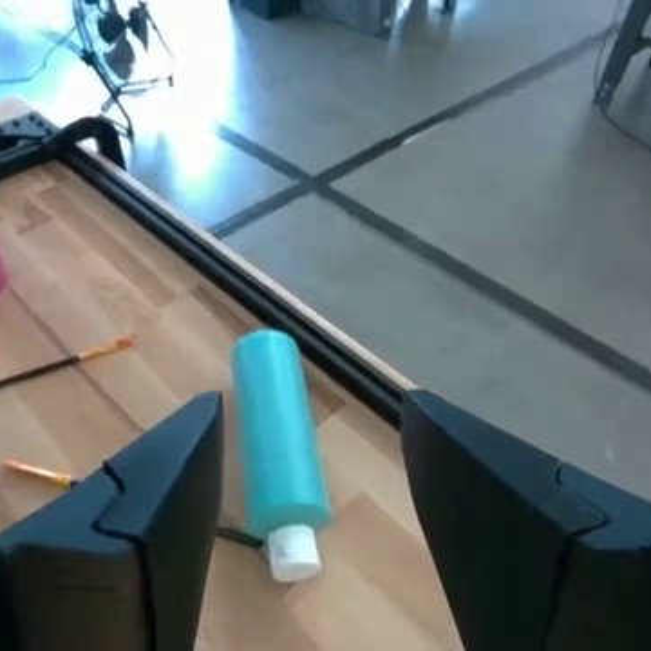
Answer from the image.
<question>Are my fingertips within 0.36 meters of the teal bottle? Return a boolean.</question>
<answer>True</answer>
